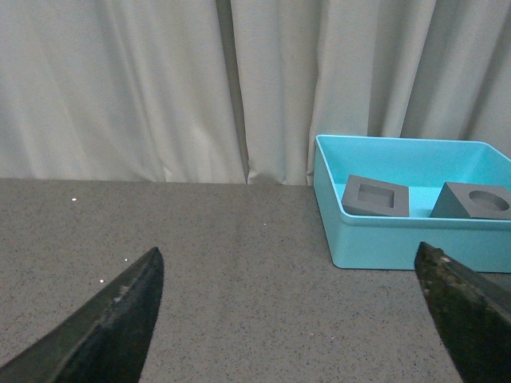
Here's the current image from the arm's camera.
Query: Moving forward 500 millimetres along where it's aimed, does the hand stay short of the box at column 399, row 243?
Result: No
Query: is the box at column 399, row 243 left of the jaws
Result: No
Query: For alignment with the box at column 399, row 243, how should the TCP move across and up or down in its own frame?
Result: 179 millimetres to the right, then 195 millimetres down
